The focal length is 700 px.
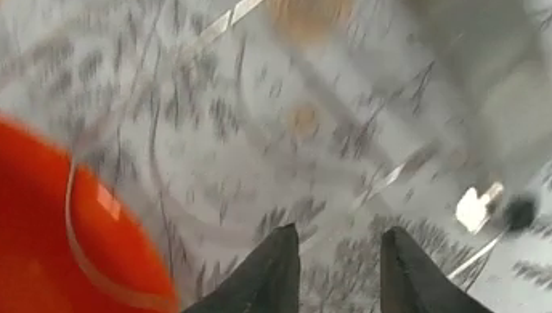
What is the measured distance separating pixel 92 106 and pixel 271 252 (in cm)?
20.9

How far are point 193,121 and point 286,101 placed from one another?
41 millimetres

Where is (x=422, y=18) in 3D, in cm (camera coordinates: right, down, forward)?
(6.1, -5.7, 28.3)

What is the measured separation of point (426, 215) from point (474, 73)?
2.36 inches

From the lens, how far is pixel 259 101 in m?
0.295

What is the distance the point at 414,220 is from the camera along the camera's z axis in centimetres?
26.8

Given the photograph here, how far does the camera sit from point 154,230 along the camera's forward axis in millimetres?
296

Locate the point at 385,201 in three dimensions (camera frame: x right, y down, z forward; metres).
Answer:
(0.044, 0.018, 0.273)

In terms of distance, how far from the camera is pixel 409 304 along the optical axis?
9.8 cm

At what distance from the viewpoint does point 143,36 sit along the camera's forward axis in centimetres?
31.5

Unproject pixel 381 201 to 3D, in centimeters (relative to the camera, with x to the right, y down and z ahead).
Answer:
(4.2, 1.8, 27.3)

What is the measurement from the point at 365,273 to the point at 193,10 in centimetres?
13.7

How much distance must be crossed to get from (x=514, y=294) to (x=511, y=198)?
1.43 inches

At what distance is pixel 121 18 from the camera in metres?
0.320

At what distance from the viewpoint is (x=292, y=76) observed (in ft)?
0.959

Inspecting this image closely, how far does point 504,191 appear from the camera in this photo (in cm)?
26.1

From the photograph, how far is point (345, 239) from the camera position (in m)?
0.274
